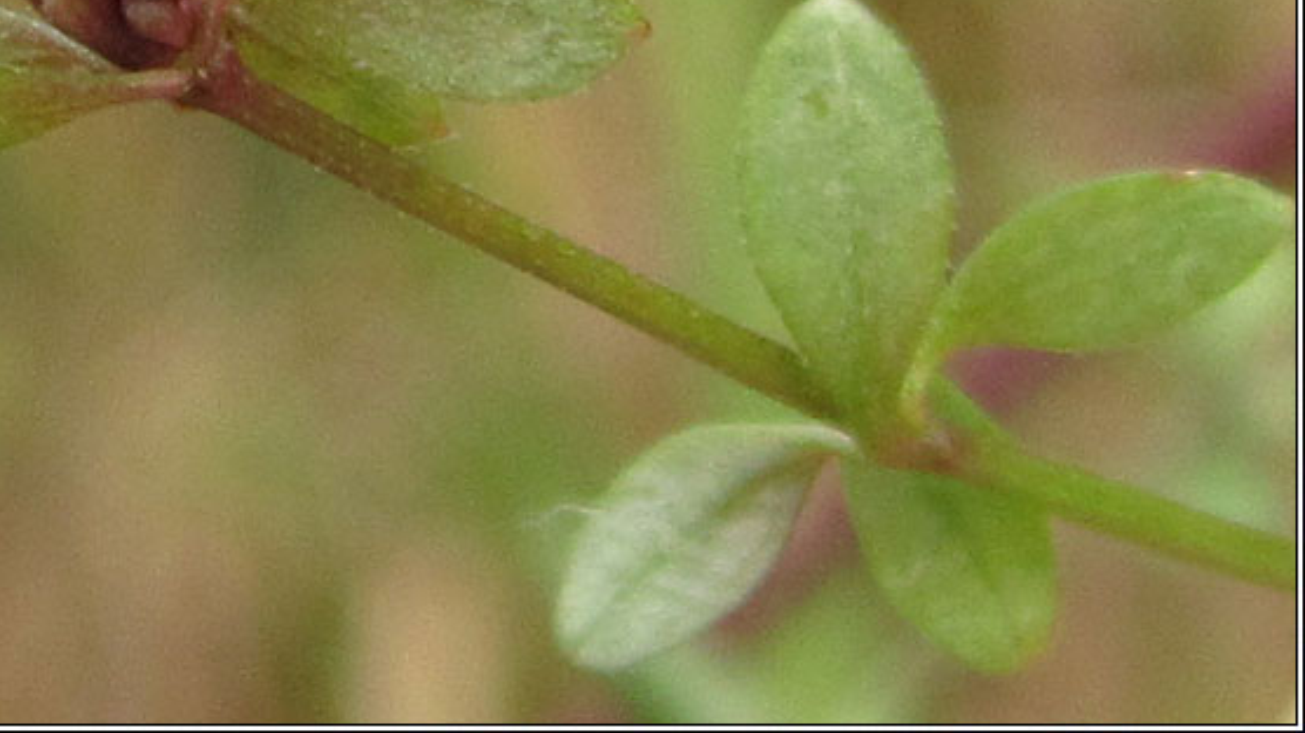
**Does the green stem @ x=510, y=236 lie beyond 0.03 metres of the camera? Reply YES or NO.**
YES.

